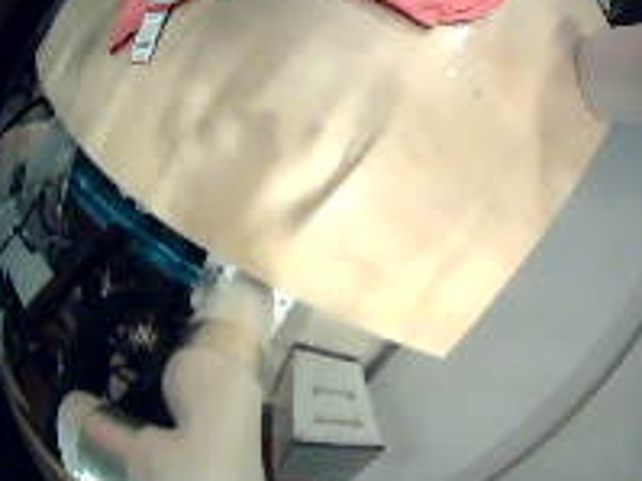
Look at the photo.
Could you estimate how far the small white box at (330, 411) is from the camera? 92.3 cm
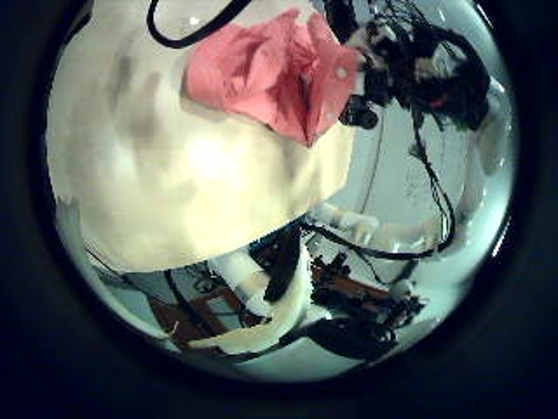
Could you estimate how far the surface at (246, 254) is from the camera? 27.7 cm
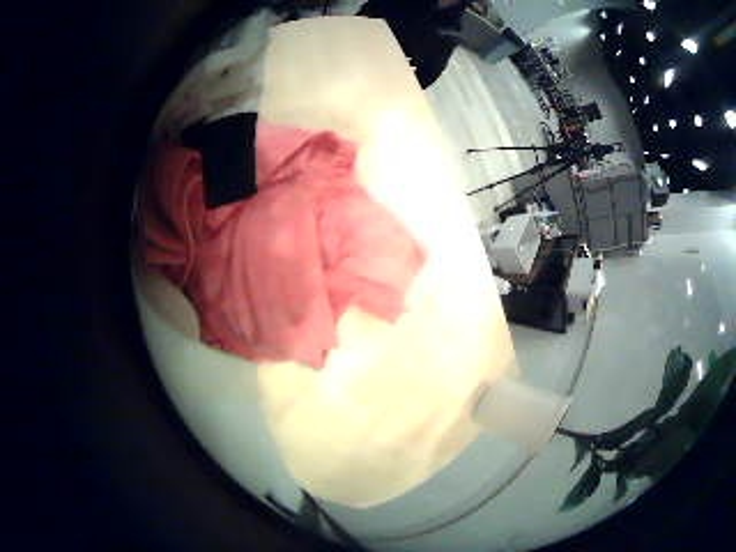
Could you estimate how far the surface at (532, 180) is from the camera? 174.1 cm
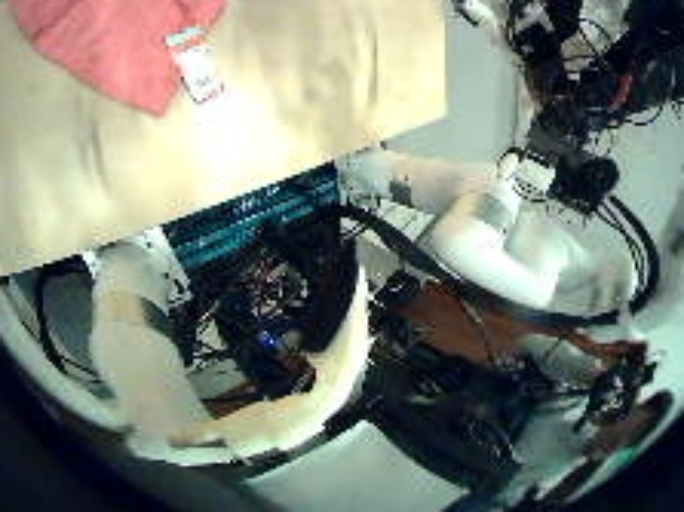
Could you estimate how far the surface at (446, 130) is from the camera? 97.8 cm
